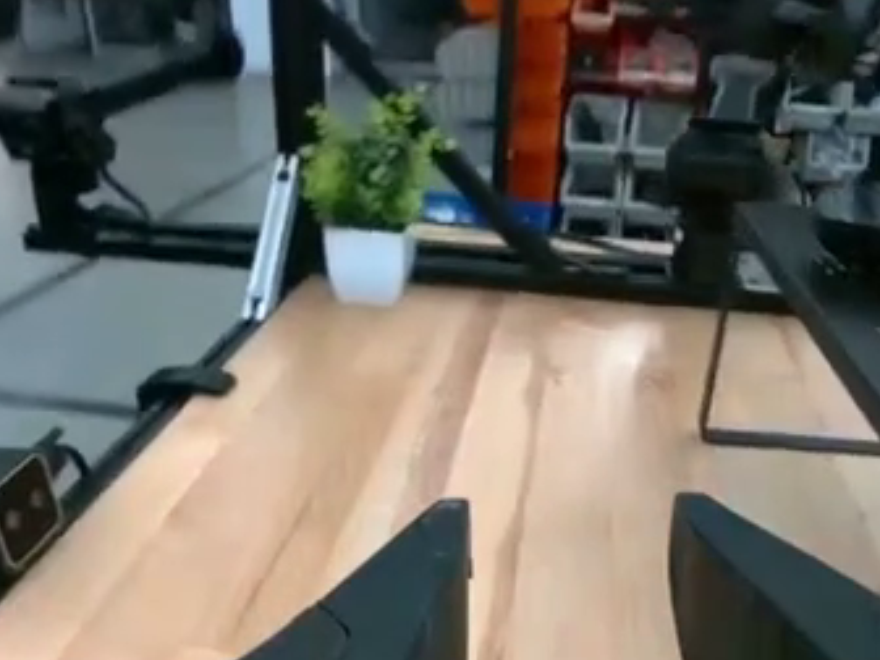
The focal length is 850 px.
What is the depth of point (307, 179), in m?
0.671
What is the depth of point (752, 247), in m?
0.428
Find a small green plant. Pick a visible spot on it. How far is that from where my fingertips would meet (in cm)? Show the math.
Where the fingertips would meet: at (562, 529), depth ≈ 10.9 cm
Small green plant: at (367, 161), depth ≈ 66.5 cm
Forward = object depth − fingertip depth = 66.5 − 10.9 = 55.6 cm
Right of the fingertips ≈ -9.8 cm
Down from the fingertips ≈ -19.4 cm
Distance = √(forward² + right² + down²) = √(55.6² + (-9.8)² + (-19.4)²) = 59.7 cm
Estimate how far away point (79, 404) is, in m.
2.200
